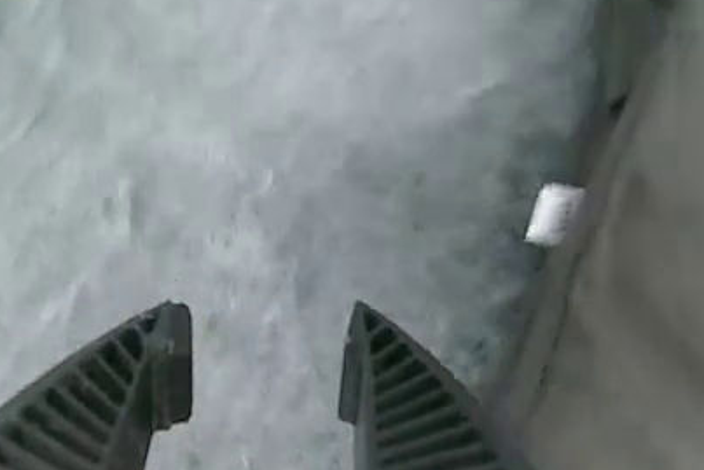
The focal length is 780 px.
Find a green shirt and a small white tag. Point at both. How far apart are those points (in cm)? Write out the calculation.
Green shirt: pixel (703, 304), depth ~ 19.5 cm
Small white tag: pixel (554, 214), depth ~ 20.0 cm
Difference in the image plane ~ 4.1 cm
Depth difference = 20.0 - 19.5 = 0.5 cm
Distance = sqrt(difference in the image plane**2 + depth difference**2) = sqrt(4.1**2 + 0.5**2) = 4.1 cm
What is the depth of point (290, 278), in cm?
20.4
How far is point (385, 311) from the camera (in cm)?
20.7
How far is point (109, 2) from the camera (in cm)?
19.6
